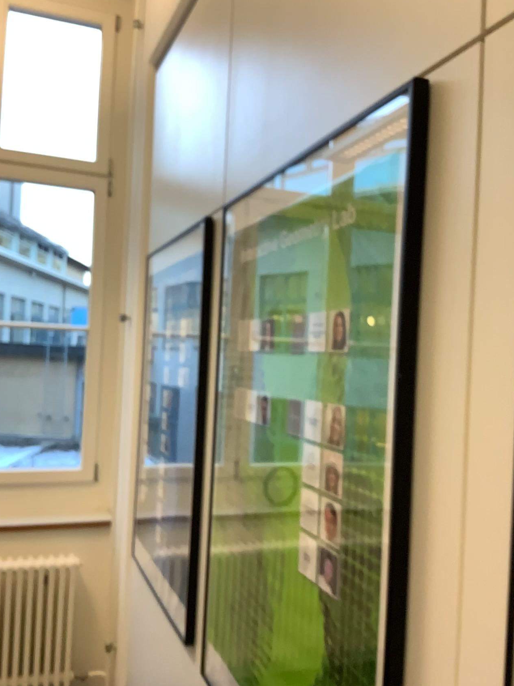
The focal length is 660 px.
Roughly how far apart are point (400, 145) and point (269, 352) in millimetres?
577

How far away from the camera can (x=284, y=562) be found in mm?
1321

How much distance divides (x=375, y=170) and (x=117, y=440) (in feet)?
7.26

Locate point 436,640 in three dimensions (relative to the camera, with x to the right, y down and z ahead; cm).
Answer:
(24, 41, 89)

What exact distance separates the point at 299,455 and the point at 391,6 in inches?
32.1

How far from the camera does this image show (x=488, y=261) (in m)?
0.84

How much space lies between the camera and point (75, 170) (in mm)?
3479

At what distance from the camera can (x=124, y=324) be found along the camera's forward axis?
2914 millimetres

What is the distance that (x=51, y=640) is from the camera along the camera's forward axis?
311cm

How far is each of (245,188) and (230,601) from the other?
3.42 ft

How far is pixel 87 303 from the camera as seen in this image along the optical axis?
358cm

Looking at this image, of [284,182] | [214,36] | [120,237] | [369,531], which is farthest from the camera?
[120,237]

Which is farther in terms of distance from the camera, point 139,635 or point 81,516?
point 81,516

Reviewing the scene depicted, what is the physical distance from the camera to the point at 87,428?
3.52 meters

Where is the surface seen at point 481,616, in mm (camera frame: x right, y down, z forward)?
(280, 340, 812)

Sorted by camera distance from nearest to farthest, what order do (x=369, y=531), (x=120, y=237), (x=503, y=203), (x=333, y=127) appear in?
1. (x=503, y=203)
2. (x=369, y=531)
3. (x=333, y=127)
4. (x=120, y=237)

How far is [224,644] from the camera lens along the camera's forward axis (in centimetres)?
163

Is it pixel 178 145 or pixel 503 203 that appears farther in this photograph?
pixel 178 145

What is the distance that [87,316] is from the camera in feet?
11.7

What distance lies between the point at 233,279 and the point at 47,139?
3803 mm

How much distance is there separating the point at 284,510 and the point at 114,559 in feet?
6.61

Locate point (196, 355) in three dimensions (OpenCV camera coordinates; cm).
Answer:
(-18, 4, 197)

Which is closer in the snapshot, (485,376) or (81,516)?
(485,376)
